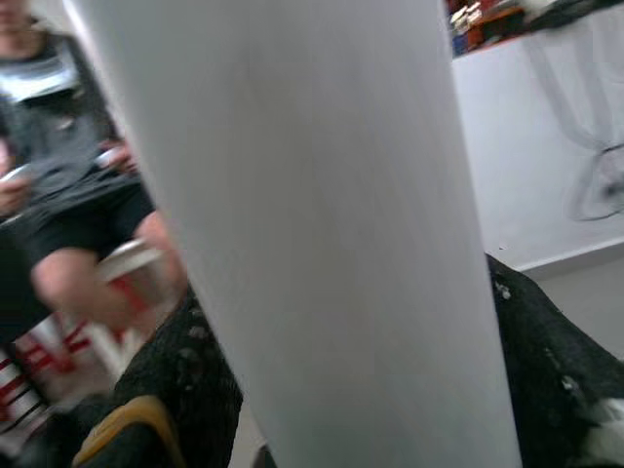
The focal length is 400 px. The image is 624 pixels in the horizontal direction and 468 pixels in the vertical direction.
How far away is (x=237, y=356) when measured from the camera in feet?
0.199

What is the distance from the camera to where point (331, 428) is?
2.32 inches

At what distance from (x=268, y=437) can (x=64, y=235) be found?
3.345 ft

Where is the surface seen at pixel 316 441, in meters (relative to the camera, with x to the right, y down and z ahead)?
(0.000, 0.033, 0.060)

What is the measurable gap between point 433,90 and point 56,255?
100.8 centimetres

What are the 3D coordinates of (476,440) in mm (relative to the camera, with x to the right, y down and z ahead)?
(25, 33, 60)

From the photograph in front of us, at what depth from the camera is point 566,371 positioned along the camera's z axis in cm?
5.7

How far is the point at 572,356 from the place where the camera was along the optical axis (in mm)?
58

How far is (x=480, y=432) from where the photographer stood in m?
0.060

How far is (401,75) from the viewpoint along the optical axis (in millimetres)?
53

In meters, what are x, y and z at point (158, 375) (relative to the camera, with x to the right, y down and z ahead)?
(-0.024, 0.023, 0.061)

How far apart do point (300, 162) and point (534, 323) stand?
1.80 inches

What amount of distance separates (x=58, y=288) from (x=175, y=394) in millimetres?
966

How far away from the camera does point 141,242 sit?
2.944ft

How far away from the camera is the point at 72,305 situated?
0.866 meters

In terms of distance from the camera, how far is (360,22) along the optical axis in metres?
0.050

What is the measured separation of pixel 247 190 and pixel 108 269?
38.42 inches
